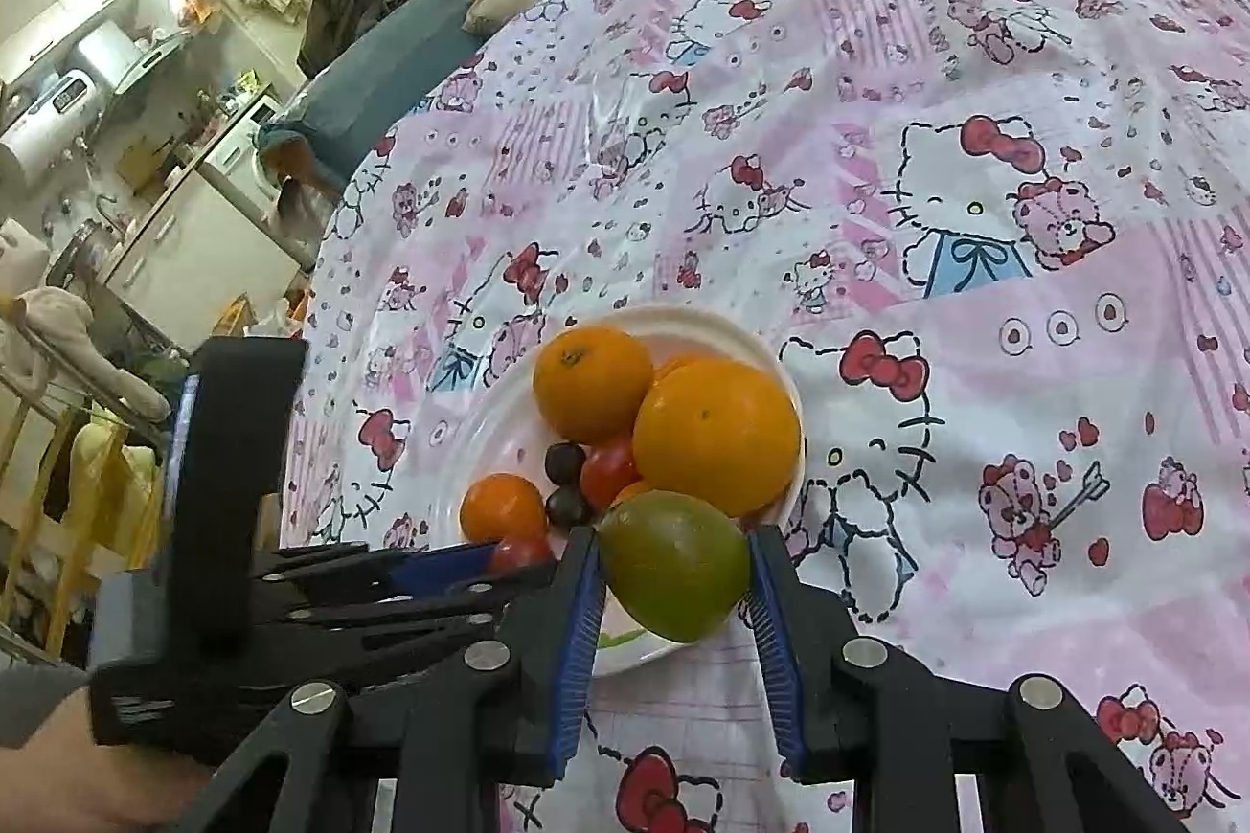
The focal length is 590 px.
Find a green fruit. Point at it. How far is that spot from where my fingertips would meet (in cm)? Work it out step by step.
Where the fingertips would meet: pixel (681, 558), depth: about 12.9 cm
Green fruit: pixel (673, 565), depth: about 10.7 cm
Ahead = object depth - fingertip depth = 10.7 - 12.9 = -2.2 cm
Right of the fingertips: about -0.2 cm
Down from the fingertips: about -0.5 cm
Straight-line distance = sqrt(ahead^2 + right^2 + down^2) = sqrt((-2.2)^2 + (-0.2)^2 + (-0.5)^2) = 2.3 cm
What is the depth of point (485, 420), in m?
0.328
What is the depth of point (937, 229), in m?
0.268
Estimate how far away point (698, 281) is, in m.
0.334
